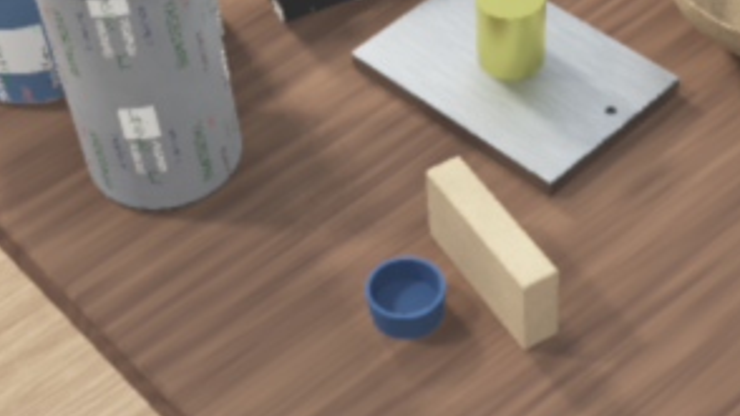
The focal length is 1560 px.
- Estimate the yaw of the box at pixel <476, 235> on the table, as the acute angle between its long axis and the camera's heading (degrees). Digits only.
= 24
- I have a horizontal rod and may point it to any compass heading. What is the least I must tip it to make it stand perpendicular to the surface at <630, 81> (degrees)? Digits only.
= 90
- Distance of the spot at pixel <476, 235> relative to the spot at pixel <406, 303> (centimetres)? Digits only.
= 4.3
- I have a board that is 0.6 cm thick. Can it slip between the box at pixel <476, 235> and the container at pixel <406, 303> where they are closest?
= yes
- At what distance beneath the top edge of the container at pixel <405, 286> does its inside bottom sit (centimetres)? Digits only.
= 1.1
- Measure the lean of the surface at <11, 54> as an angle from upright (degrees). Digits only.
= 0
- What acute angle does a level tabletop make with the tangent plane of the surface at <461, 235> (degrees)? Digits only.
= 89
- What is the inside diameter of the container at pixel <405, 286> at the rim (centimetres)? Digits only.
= 2.8
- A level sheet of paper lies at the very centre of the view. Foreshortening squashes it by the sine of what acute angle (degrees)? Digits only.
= 47
